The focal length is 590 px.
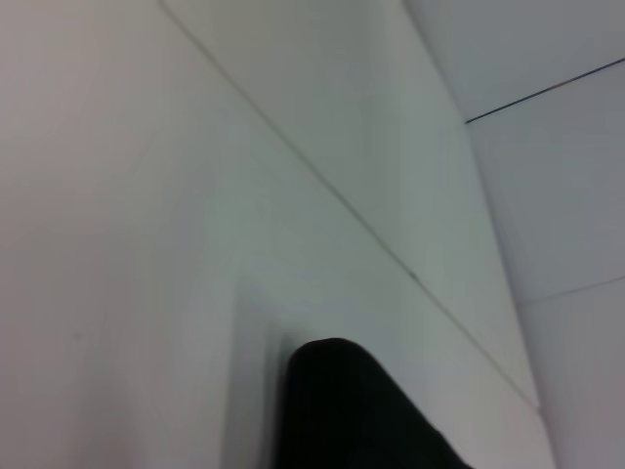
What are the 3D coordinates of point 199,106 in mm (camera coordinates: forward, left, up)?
(285, 51, 63)

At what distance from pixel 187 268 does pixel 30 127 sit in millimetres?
77

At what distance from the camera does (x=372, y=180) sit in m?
0.49

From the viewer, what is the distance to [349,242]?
398 millimetres

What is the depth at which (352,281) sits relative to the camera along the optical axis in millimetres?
381

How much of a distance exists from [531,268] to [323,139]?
0.61 meters

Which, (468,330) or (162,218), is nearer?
(162,218)

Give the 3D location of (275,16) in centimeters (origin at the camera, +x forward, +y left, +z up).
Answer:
(41.7, 2.1, 15.5)

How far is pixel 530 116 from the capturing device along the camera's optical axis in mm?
1009

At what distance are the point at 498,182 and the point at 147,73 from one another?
2.751ft

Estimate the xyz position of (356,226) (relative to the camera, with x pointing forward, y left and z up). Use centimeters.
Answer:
(42.2, -3.6, 0.8)

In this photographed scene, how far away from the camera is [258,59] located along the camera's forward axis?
36.6 cm

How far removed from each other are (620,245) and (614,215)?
49mm

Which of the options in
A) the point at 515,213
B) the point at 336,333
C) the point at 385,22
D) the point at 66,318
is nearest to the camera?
the point at 66,318

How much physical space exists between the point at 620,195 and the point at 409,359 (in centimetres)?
62.2

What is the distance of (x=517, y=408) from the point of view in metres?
0.69

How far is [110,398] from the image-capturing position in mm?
182

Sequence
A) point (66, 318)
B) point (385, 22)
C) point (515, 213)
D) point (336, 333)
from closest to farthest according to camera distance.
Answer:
point (66, 318) < point (336, 333) < point (385, 22) < point (515, 213)

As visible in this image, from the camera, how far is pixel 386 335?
401mm

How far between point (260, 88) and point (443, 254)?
333mm

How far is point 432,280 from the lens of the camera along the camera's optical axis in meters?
0.55

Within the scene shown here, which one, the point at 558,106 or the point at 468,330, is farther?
the point at 558,106

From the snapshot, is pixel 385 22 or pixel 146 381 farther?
pixel 385 22
